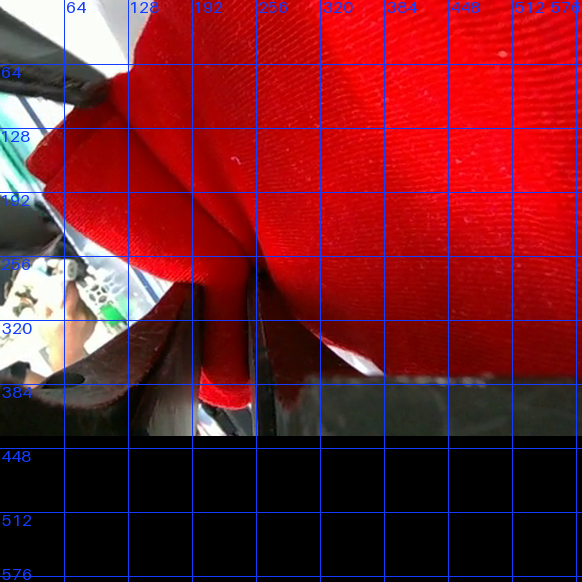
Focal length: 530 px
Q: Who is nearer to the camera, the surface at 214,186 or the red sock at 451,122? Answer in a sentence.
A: For the surface at 214,186 versus the red sock at 451,122, closer to the camera is the red sock at 451,122.
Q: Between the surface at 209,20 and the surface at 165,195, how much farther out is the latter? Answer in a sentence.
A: Seen from the camera, the surface at 165,195 lies further off than the surface at 209,20 by about 1.5 inches.
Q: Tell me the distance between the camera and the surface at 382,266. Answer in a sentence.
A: The surface at 382,266 has a depth from the camera of 3.6 inches.
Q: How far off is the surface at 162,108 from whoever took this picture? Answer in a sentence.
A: The camera sees the surface at 162,108 at a depth of 4.5 inches.
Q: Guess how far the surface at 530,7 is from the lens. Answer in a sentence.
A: The range from the camera to the surface at 530,7 is 2.0 inches.
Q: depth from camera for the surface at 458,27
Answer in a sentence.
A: The estimated depth of the surface at 458,27 from the camera is 2.3 inches.
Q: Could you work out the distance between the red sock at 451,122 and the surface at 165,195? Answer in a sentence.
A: Taking depth into account, the red sock at 451,122 and the surface at 165,195 are 3.0 inches apart.
